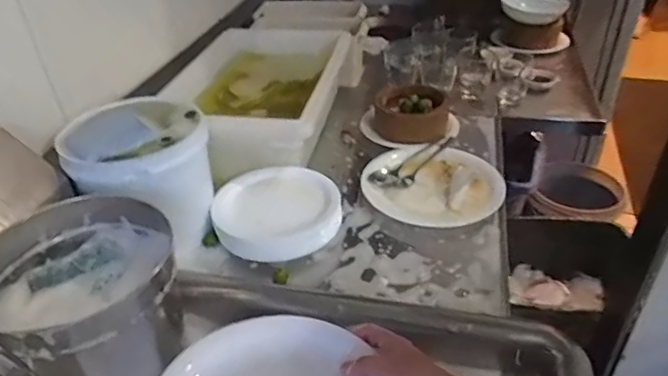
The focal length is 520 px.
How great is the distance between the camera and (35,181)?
25.27 inches

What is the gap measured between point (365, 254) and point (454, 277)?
0.13m

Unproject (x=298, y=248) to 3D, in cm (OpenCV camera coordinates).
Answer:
(-5.1, 8.6, 73.7)

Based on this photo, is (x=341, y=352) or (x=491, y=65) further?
(x=491, y=65)

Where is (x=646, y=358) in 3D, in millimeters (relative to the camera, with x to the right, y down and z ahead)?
(533, 290, 890)

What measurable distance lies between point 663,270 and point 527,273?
0.54 meters

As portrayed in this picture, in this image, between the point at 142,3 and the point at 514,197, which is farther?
the point at 514,197

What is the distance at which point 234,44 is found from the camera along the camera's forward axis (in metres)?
1.13

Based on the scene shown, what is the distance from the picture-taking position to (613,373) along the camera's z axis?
920 millimetres

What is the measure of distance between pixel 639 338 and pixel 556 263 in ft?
1.44

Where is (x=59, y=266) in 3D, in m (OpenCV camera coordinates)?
(-0.319, 0.091, 0.607)

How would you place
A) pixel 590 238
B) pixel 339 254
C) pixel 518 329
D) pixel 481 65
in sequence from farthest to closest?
pixel 590 238 > pixel 481 65 > pixel 339 254 > pixel 518 329

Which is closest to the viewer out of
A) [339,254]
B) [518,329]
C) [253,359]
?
[253,359]

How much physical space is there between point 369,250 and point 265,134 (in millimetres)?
241

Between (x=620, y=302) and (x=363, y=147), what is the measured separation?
752 mm

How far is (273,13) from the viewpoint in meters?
1.28

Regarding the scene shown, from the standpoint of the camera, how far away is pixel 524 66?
1158mm

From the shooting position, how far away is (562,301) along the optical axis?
1.23m

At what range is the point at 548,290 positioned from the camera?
123.6 centimetres

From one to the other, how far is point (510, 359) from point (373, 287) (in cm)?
18.8

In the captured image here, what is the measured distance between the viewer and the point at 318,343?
21.51 inches

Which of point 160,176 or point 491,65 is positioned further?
point 491,65

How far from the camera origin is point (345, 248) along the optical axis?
29.74 inches
